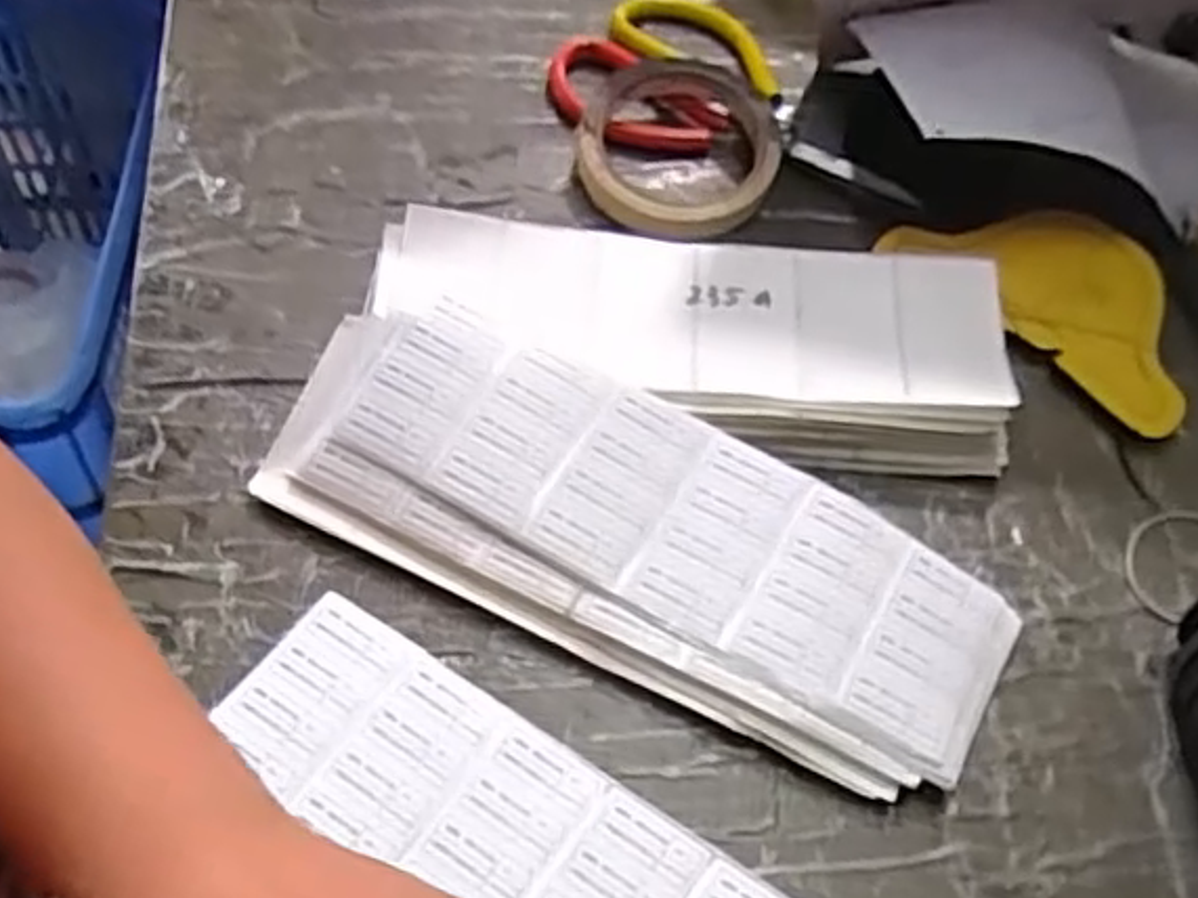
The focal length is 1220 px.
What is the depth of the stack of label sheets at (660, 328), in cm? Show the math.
Edges: (370, 311), (1014, 376)
Real span ≈ 27.2 cm
Span in the image = √((1014 − 370)² + (376 − 311)²) = 647 px
Distance = focal length × real span / span in the image = 1220 × 27.2 / 647 = 51.3 cm
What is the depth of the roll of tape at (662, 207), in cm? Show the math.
Edges: (574, 150), (782, 150)
Real span ≈ 9.9 cm
Span in the image = 782 − 574 = 208 px
Distance = focal length × real span / span in the image = 1220 × 9.9 / 208 = 58.1 cm
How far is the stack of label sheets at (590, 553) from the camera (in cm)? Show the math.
Edges: (309, 377), (986, 708)
Real span ≈ 28.4 cm
Span in the image = √((986 − 309)² + (708 − 377)²) = 754 px
Distance = focal length × real span / span in the image = 1220 × 28.4 / 754 = 46.0 cm
